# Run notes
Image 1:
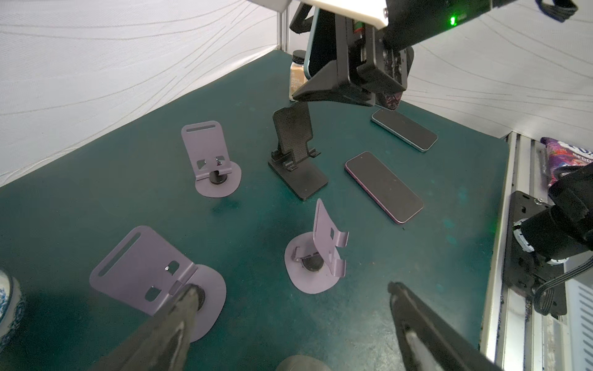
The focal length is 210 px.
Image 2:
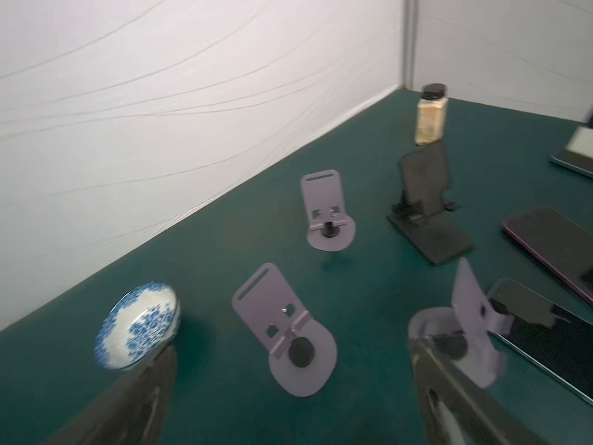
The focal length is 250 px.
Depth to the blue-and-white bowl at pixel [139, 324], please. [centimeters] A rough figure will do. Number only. 39
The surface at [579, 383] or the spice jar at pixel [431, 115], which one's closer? surface at [579, 383]
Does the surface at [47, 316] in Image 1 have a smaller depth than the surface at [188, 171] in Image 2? Yep.
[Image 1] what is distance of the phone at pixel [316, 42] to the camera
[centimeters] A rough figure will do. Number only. 18
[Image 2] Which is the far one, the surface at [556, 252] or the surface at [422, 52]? surface at [422, 52]
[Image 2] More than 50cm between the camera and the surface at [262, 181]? Yep.
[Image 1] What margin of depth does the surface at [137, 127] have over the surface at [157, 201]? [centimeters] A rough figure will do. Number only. 11
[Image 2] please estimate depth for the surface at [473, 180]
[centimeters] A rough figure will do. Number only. 44
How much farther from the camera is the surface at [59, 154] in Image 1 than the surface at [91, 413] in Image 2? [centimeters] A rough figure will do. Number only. 36
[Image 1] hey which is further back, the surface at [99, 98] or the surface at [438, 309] surface at [99, 98]
